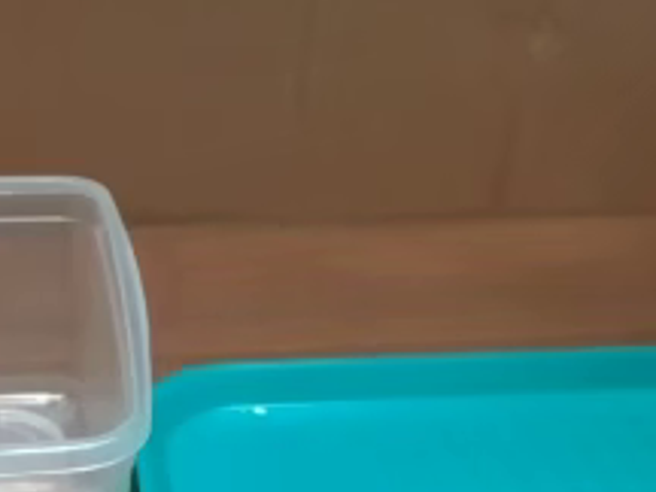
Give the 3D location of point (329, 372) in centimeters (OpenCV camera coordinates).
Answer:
(0.0, 5.8, 45.1)

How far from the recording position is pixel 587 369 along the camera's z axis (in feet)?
1.598

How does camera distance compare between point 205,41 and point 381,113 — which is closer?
point 205,41

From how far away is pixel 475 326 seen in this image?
54.1 centimetres

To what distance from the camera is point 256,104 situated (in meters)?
0.611

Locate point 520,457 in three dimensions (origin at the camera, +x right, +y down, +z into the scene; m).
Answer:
(0.081, 0.091, 0.429)

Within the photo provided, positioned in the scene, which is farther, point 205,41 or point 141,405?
point 205,41

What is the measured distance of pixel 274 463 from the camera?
0.405 m

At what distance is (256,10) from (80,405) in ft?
0.925

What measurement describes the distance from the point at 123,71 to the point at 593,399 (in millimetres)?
317

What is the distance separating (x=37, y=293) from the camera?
39.2 cm

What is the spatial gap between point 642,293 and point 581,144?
12.0cm

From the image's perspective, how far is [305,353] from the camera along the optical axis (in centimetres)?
49.4

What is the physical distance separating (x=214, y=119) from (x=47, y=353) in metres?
0.240

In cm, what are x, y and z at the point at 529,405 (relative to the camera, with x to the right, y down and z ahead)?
(9.2, 7.5, 46.8)

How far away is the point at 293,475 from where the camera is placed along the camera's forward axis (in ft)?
1.305

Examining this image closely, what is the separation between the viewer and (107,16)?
56.8 cm

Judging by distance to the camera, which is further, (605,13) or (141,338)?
(605,13)

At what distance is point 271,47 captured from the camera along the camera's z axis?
598mm

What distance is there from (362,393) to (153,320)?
0.124 meters

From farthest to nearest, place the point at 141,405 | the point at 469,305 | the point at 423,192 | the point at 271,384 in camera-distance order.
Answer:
the point at 423,192 → the point at 469,305 → the point at 271,384 → the point at 141,405

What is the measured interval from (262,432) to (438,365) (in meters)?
0.094

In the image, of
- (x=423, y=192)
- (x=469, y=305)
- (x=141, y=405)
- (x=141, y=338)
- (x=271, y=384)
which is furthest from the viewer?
(x=423, y=192)
